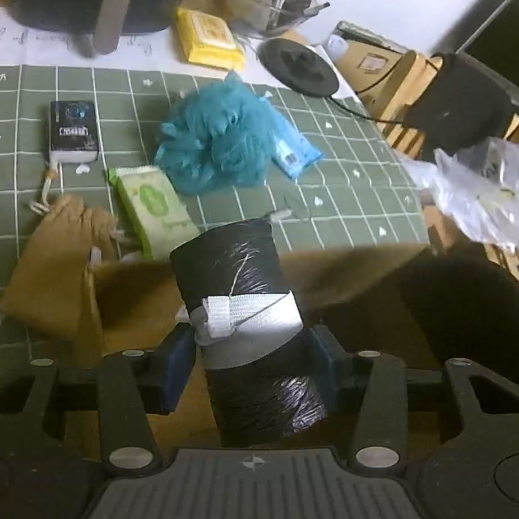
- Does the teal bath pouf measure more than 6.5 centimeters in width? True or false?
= True.
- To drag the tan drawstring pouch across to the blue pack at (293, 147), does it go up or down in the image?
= up
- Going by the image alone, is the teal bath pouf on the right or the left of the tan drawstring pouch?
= right
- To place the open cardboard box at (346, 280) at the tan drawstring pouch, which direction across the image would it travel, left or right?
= left
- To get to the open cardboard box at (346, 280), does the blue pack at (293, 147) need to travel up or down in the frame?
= down
